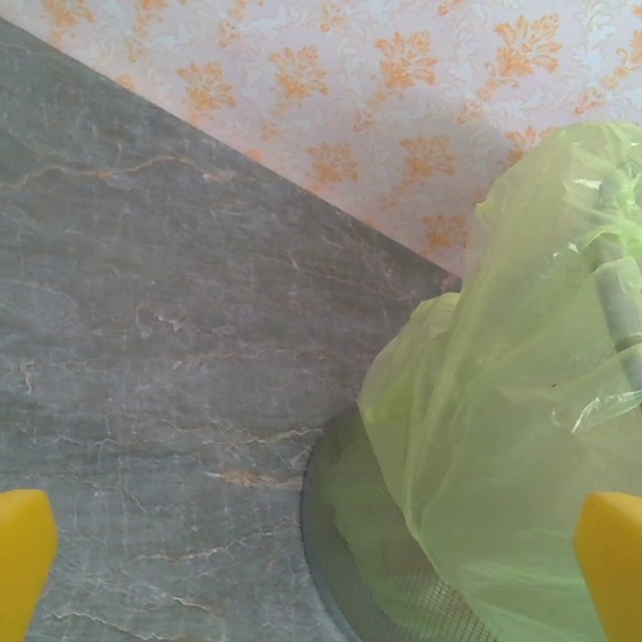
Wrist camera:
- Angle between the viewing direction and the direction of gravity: 42°
